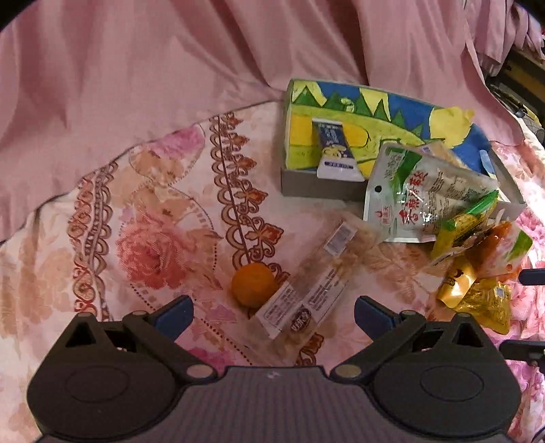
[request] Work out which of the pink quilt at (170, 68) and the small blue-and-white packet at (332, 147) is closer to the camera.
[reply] The small blue-and-white packet is closer to the camera.
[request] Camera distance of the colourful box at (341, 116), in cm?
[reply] Close to 36.2 cm.
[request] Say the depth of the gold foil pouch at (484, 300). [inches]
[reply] I'd say 7.4 in.
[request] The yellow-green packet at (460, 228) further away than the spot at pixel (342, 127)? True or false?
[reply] False
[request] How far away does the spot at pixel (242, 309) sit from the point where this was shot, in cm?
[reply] 18.8 cm or so.
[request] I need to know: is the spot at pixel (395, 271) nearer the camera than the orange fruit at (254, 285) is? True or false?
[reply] False
